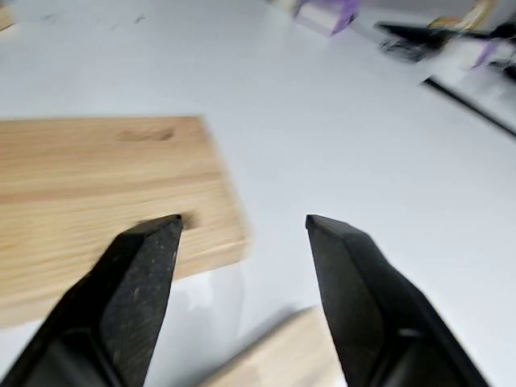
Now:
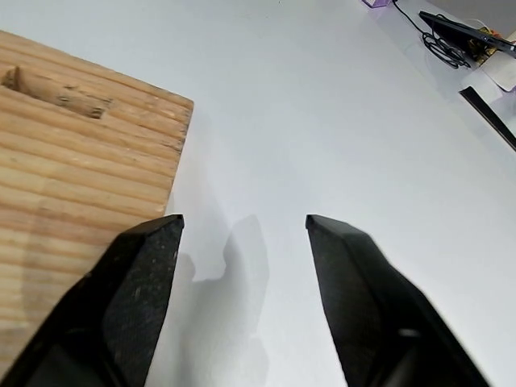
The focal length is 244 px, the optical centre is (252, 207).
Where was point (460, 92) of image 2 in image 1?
[424, 81]
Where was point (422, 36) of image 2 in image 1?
[381, 45]
